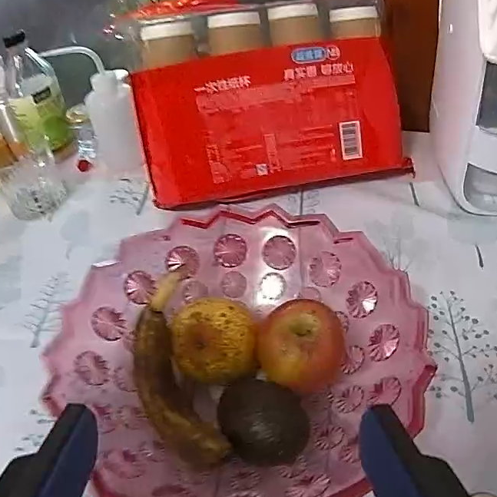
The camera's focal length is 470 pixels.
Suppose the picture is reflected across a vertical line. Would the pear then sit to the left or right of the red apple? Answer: right
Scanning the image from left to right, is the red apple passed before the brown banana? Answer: no
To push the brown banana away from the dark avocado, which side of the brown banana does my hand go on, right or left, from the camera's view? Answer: right
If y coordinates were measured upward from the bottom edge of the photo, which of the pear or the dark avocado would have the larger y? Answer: the pear
